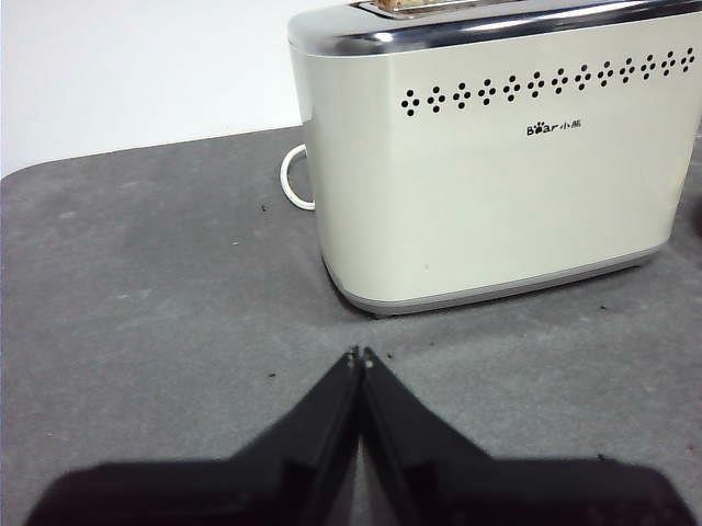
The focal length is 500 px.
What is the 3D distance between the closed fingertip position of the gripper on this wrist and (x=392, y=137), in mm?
160

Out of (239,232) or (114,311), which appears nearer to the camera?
(114,311)

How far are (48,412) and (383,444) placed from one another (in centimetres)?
29.3

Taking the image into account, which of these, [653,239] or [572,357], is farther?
[653,239]

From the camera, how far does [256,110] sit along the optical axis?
737 millimetres

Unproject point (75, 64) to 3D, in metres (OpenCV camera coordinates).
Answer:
(-0.370, -0.260, 0.651)

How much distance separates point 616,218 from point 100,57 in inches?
25.58

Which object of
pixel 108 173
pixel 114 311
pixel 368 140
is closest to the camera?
pixel 368 140

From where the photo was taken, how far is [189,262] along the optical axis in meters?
0.436

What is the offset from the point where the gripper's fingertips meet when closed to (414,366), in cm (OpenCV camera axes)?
(3.4, 3.6, 17.2)

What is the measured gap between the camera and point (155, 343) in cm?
34.8

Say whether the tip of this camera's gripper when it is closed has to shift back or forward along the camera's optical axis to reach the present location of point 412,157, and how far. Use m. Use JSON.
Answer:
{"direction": "forward", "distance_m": 0.135}

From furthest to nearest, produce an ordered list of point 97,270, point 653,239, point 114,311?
1. point 97,270
2. point 114,311
3. point 653,239

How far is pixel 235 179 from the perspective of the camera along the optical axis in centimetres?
59.3

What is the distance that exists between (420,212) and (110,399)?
0.723ft

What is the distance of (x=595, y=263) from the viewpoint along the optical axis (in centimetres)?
34.0

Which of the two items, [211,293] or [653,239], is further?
[211,293]

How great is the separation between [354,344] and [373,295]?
0.115 ft

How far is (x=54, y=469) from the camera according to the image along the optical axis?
0.267 m

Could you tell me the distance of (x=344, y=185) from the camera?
28.6cm

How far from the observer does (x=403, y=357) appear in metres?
0.312

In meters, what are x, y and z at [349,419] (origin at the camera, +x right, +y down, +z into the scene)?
(-0.002, 0.033, 0.105)

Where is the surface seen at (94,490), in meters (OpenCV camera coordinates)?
(-0.028, 0.024, 0.054)

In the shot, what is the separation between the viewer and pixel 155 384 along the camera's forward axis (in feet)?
1.029

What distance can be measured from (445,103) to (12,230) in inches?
19.36

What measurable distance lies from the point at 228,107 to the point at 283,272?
414mm

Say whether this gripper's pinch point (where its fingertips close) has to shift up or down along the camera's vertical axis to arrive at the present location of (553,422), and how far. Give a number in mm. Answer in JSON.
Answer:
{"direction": "down", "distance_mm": 56}
